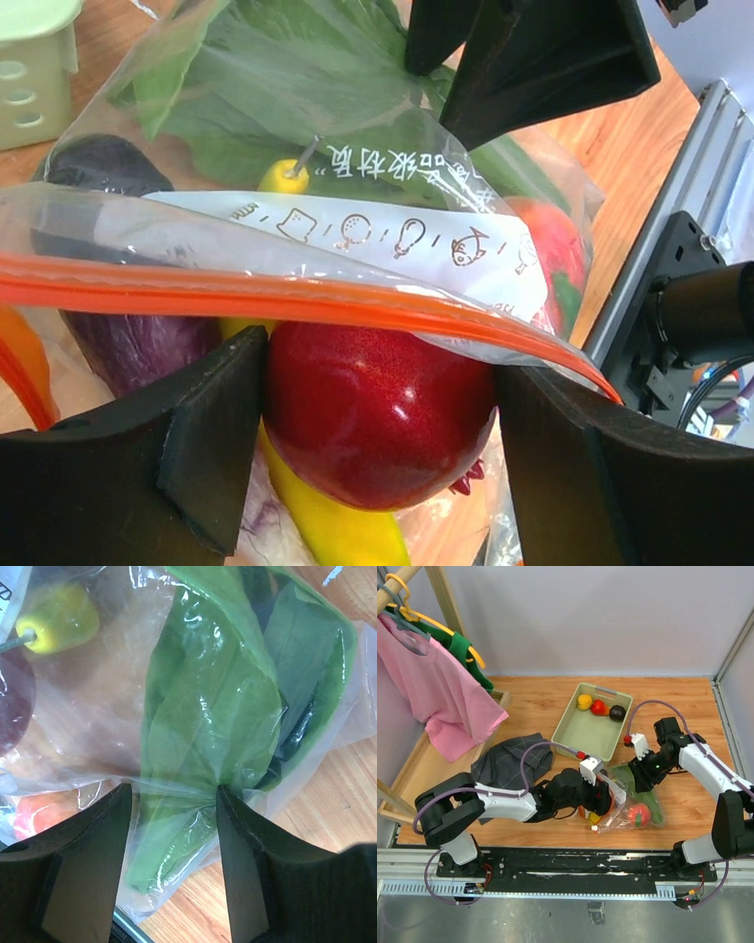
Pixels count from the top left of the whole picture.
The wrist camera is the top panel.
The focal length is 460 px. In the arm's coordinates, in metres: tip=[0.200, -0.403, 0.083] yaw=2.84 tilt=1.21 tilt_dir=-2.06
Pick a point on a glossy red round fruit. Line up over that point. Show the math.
Glossy red round fruit: pixel (377, 407)
Going straight down, the gripper lands at: (382, 344)
Gap right in the picture ≈ -0.017 m
Gap up in the picture ≈ -0.021 m
Picture right, in the arm's axes = (cos(yaw), sin(yaw)) = (cos(2.84), sin(2.84)) = (-0.955, 0.297)
Picture up, in the arm's axes = (-sin(yaw), cos(yaw)) = (-0.297, -0.955)
Move = gap right · picture right + gap up · picture up = -0.017 · (-0.955, 0.297) + (-0.021) · (-0.297, -0.955) = (0.022, 0.015) m
Target = tip + move = (0.200, -0.403) + (0.022, 0.015) = (0.222, -0.388) m
Length of the move = √(0.022² + 0.015²) = 0.027 m
Lined up to begin with (within 0.02 m)? 0.027 ≥ 0.02, so no
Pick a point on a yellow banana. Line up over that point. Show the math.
Yellow banana: pixel (318, 519)
Going straight down, the gripper lands at: (382, 344)
Gap right in the picture ≈ -0.012 m
Gap up in the picture ≈ -0.054 m
Picture right, in the arm's axes = (cos(yaw), sin(yaw)) = (cos(2.84), sin(2.84)) = (-0.955, 0.297)
Picture up, in the arm's axes = (-sin(yaw), cos(yaw)) = (-0.297, -0.955)
Move = gap right · picture right + gap up · picture up = -0.012 · (-0.955, 0.297) + (-0.054) · (-0.297, -0.955) = (0.027, 0.048) m
Target = tip + move = (0.200, -0.403) + (0.027, 0.048) = (0.227, -0.355) m
Length of the move = √(0.027² + 0.048²) = 0.055 m
Lined up to begin with (within 0.02 m)? 0.055 ≥ 0.02, so no
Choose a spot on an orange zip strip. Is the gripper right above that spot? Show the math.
Orange zip strip: pixel (236, 289)
Going straight down, the gripper lands at: (382, 344)
Gap right in the picture ≈ -0.053 m
Gap up in the picture ≈ -0.001 m
Picture right, in the arm's axes = (cos(yaw), sin(yaw)) = (cos(2.84), sin(2.84)) = (-0.955, 0.297)
Picture up, in the arm's axes = (-sin(yaw), cos(yaw)) = (-0.297, -0.955)
Move = gap right · picture right + gap up · picture up = -0.053 · (-0.955, 0.297) + (-0.001) · (-0.297, -0.955) = (0.051, -0.015) m
Target = tip + move = (0.200, -0.403) + (0.051, -0.015) = (0.251, -0.418) m
Length of the move = √(0.051² + (-0.015)²) = 0.053 m
Lined up (within 0.02 m)? 0.053 ≥ 0.02, so no
